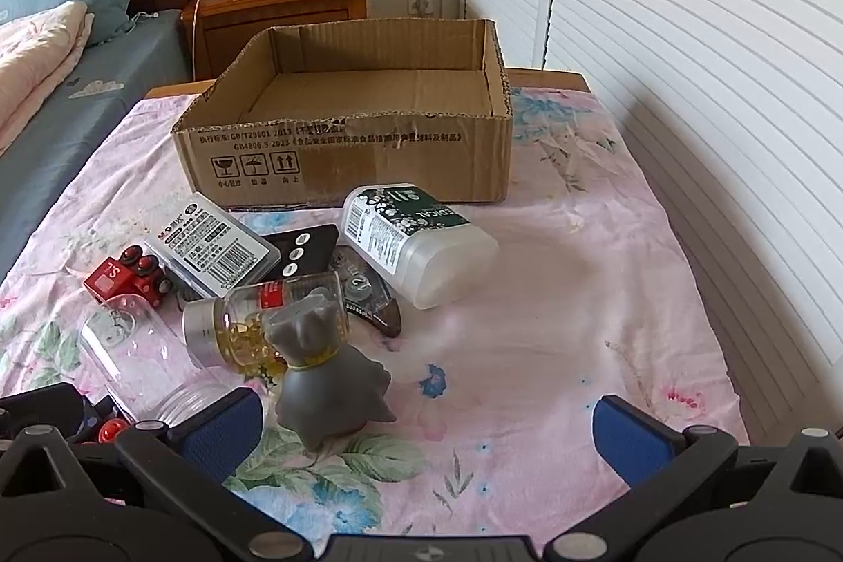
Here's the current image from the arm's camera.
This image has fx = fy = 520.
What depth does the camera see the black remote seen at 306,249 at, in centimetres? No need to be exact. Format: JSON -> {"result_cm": 33}
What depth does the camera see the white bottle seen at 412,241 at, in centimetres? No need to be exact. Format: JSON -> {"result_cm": 29}
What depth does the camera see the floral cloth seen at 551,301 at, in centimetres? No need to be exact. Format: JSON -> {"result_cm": 32}
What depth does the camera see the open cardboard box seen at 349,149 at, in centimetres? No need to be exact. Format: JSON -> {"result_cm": 35}
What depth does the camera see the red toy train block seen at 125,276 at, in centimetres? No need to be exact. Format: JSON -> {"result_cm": 30}
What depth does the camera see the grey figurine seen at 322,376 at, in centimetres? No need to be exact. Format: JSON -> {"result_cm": 24}
